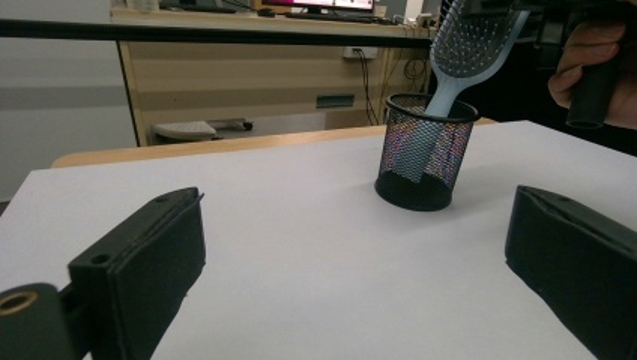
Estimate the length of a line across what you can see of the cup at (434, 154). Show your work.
True span: about 7.4 cm
Edge pixels: (385, 144), (461, 160)
Span in the image = sqrt((461 - 385)^2 + (160 - 144)^2) = 78 px
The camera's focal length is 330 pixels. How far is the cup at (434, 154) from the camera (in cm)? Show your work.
Depth = focal length * true span / span in the image = 330 * 7.4 / 78 = 31.3 cm
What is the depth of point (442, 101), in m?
0.32
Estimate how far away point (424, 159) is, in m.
0.30
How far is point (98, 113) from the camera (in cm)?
119.5
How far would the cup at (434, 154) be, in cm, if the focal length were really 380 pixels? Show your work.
Depth = focal length * true span / span in the image = 380 * 7.4 / 78 = 36.1 cm
